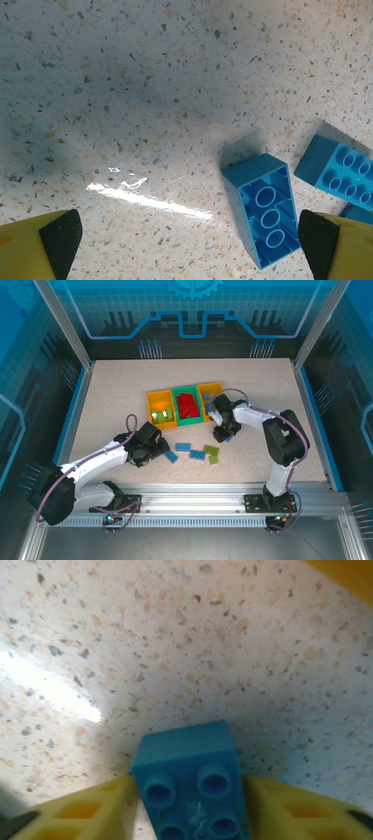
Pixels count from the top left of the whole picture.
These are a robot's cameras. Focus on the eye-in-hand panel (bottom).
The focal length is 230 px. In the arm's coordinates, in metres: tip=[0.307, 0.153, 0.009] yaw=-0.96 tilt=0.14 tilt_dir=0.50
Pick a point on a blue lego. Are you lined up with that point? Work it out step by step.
Blue lego: at (189, 776)
Spot straight below the gripper: (190, 787)
Error right in the picture ≈ -0.001 m
Error up in the picture ≈ 0.020 m
Picture right, in the arm's axes = (cos(yaw), sin(yaw)) = (cos(-0.96), sin(-0.96)) = (0.574, -0.819)
Picture up, in the arm's axes = (-sin(yaw), cos(yaw)) = (0.819, 0.574)
Move = error right × picture right + error up × picture up = -0.001 × (0.574, -0.819) + 0.020 × (0.819, 0.574) = (0.016, 0.012) m
New position = tip + move = (0.307, 0.153) + (0.016, 0.012) = (0.323, 0.165) m
Length of the move = √(0.016² + 0.012²) = 0.02000 m
Lined up (within 0.02 m)? 0.02000 ≥ 0.02, so no
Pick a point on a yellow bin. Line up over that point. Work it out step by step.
Yellow bin: at (344, 574)
Spot straight below the gripper: (190, 787)
Error right in the picture ≈ 0.044 m
Error up in the picture ≈ 0.077 m
Picture right, in the arm's axes = (cos(yaw), sin(yaw)) = (cos(-0.96), sin(-0.96)) = (0.574, -0.819)
Picture up, in the arm's axes = (-sin(yaw), cos(yaw)) = (0.819, 0.574)
Move = error right × picture right + error up × picture up = 0.044 × (0.574, -0.819) + 0.077 × (0.819, 0.574) = (0.088, 0.008) m
New position = tip + move = (0.307, 0.153) + (0.088, 0.008) = (0.395, 0.161) m
Length of the move = √(0.088² + 0.008²) = 0.088 m
Already lined up (within 0.02 m)? 0.088 ≥ 0.02, so no
